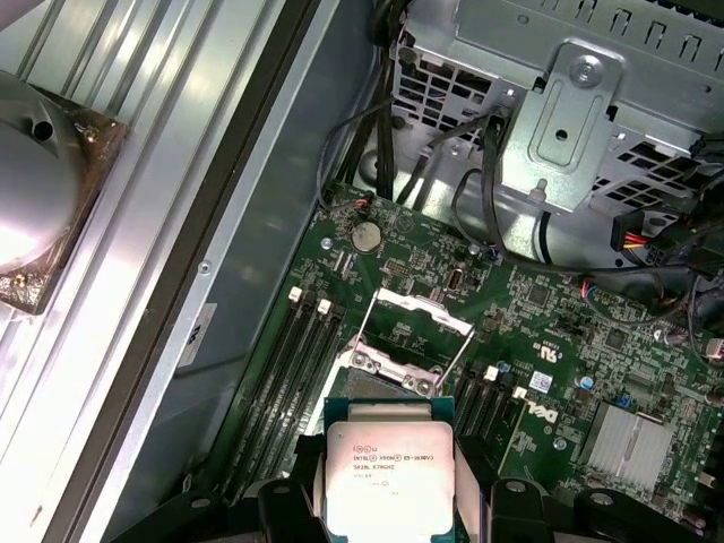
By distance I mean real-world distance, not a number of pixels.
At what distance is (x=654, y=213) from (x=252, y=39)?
324mm

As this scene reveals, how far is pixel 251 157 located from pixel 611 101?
189mm

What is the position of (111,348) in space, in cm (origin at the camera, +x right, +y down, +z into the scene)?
(-18.7, 5.4, 33.2)

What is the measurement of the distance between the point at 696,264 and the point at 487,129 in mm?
143

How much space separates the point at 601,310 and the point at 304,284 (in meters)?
0.202

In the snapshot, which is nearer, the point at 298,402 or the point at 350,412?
the point at 350,412

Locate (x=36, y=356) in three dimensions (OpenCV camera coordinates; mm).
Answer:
(-245, 60, 333)

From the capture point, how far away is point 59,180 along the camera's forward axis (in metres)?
0.312

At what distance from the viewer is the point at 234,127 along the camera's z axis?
0.162 meters

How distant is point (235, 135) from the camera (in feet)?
0.531

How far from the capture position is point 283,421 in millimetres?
298

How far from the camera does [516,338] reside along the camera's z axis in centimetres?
30.0

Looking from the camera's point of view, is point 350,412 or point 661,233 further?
point 661,233

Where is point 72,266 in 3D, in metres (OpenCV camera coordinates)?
(-0.220, -0.008, 0.337)

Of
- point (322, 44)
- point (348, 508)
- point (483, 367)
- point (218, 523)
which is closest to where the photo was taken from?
point (218, 523)

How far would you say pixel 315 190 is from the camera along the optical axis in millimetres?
297

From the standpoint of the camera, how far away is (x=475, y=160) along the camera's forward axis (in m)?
0.326

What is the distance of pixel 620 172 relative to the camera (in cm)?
27.4

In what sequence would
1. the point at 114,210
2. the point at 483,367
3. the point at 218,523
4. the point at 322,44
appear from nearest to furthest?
the point at 218,523 → the point at 322,44 → the point at 483,367 → the point at 114,210

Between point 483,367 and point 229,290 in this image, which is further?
point 483,367

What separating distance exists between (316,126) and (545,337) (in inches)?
7.91

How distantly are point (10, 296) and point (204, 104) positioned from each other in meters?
0.203

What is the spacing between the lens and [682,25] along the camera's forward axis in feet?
0.751
